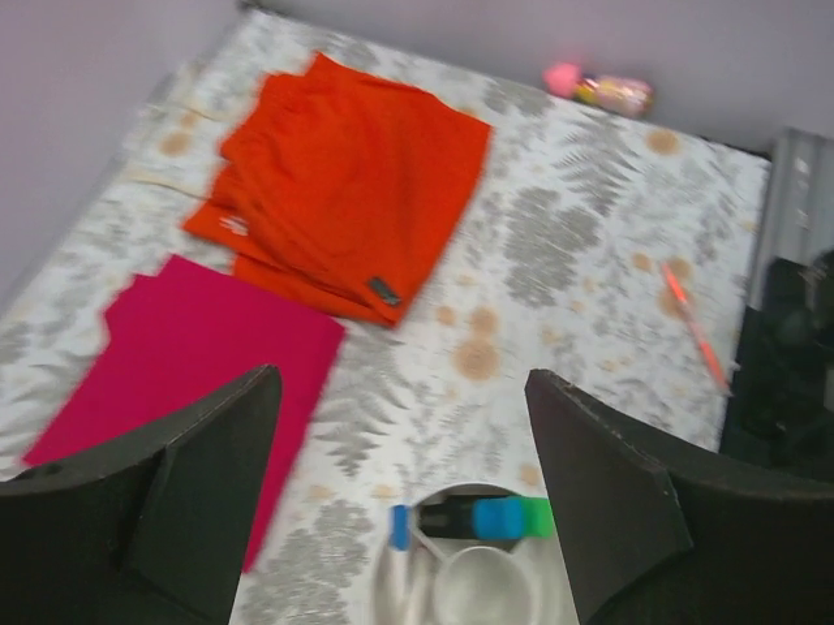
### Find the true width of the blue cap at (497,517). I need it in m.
About 0.036 m.

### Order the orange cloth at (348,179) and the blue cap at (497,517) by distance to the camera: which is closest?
The blue cap.

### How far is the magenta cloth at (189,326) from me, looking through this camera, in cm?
About 50.4 cm.

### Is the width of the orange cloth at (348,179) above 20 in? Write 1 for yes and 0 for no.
0

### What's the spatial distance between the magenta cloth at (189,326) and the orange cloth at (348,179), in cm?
About 22.3 cm.

